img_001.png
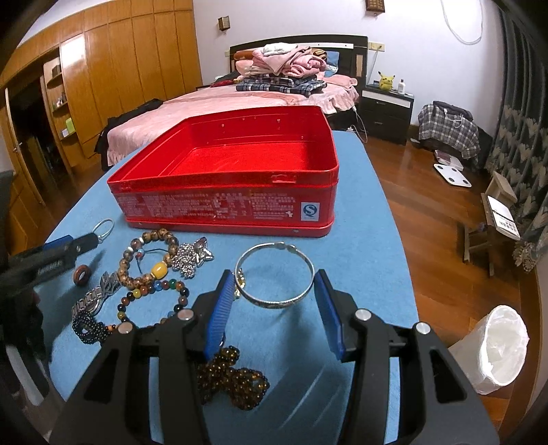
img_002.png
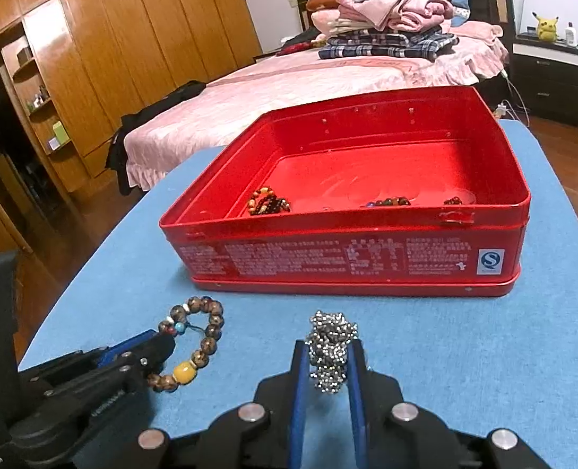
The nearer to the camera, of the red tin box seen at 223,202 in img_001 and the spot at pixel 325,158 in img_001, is the red tin box seen at 223,202 in img_001.
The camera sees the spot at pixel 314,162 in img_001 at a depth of 29.4 cm.
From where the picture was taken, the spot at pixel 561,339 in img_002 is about 13.1 cm away.
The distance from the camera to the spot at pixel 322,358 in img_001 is 11.7 cm.
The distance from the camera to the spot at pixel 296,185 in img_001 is 15.7 cm.
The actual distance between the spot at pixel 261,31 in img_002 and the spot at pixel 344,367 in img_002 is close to 393.8 cm.
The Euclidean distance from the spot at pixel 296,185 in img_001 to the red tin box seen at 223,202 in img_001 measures 6.5 cm.
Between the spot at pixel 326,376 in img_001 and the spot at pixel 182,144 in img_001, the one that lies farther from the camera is the spot at pixel 182,144 in img_001.
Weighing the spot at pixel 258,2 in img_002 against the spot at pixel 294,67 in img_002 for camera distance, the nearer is the spot at pixel 294,67 in img_002.
